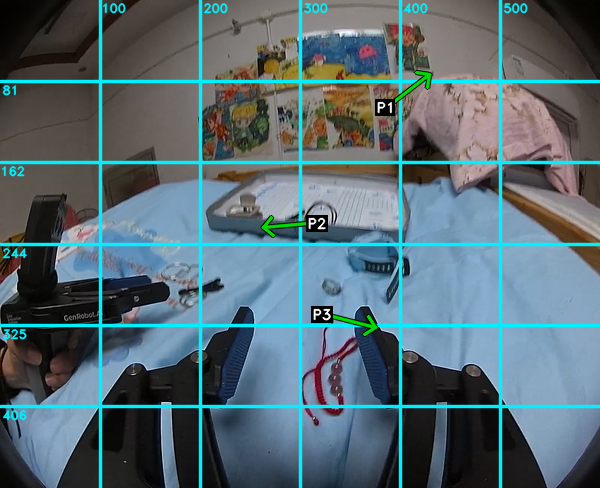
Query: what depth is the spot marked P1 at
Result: Approximately 0.839 meters
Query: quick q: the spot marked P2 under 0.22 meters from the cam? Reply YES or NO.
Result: NO
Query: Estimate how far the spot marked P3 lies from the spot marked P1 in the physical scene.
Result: Approximately 1.434 meters
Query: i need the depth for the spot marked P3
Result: Approximately 0.097 meters
